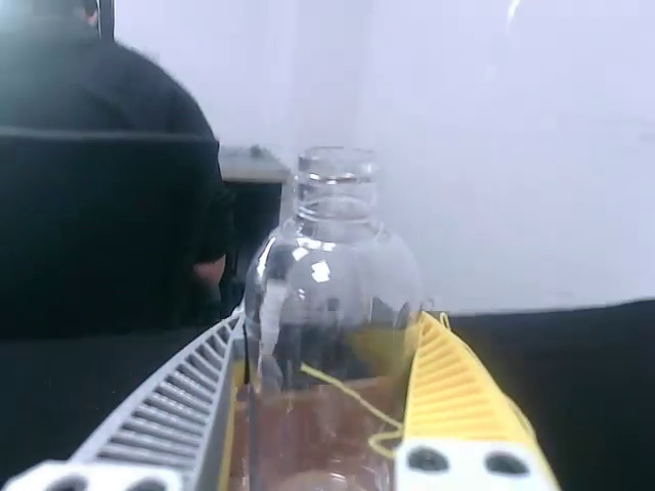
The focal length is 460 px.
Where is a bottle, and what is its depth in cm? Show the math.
Location: (333, 296)
Endpoints: (246, 319), (416, 319)
Apparent size = 416 - 246 = 170 px
Actual size: about 4.1 cm
Depth = focal length * actual size / apparent size = 460 * 4.1 / 170 = 11.1 cm
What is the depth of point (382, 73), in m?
1.40
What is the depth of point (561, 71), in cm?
84.2
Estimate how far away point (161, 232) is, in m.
0.62
